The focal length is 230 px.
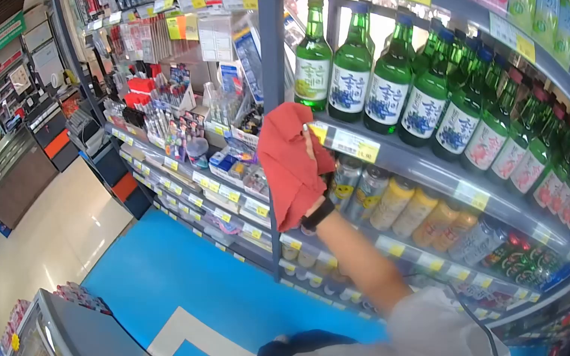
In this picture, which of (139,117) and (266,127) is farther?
(139,117)

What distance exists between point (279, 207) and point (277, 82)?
226 millimetres

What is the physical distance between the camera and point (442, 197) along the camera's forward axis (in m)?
0.424

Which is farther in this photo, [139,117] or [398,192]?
[139,117]

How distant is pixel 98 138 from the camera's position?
1.077 m

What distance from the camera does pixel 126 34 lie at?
59.8cm

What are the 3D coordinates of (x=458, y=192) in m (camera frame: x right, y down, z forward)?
(0.323, 0.030, 0.339)

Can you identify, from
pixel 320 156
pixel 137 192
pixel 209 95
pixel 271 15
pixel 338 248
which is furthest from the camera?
pixel 137 192

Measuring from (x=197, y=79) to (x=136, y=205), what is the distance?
119.3cm

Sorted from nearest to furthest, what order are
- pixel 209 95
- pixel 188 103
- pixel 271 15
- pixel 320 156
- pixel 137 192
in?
pixel 271 15 < pixel 320 156 < pixel 209 95 < pixel 188 103 < pixel 137 192

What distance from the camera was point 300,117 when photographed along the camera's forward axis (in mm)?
396

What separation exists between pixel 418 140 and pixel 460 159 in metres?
0.093

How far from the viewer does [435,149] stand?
352 mm

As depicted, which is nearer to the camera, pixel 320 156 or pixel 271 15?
pixel 271 15

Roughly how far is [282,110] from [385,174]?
0.264 m

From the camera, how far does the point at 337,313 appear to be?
1297 millimetres

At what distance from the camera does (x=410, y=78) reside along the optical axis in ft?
0.993

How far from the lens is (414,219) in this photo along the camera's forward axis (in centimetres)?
49.2

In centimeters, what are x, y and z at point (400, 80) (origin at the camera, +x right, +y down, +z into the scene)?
(18.4, -14.8, 30.5)

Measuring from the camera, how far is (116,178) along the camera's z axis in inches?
53.14

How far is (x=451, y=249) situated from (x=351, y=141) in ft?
1.443

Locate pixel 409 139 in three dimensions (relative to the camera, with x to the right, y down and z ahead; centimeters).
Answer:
(23.0, -6.8, 37.6)

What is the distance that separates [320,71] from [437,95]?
7.91 inches
